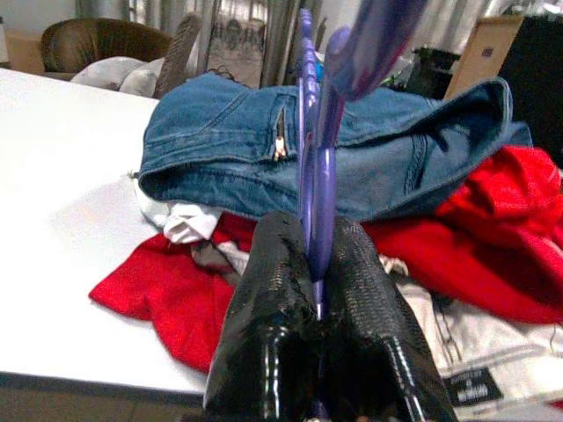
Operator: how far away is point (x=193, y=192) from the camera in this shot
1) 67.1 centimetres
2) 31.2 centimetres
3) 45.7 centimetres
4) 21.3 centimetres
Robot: 2
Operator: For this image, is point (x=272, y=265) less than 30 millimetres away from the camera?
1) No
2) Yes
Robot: 1
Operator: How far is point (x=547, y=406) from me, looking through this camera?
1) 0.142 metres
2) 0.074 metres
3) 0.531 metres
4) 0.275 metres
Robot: 4
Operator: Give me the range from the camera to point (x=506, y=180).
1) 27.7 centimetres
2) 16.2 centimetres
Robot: 1
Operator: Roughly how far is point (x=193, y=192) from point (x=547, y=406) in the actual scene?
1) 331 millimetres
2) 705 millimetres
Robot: 1
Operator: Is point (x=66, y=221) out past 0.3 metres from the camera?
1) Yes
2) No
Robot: 1
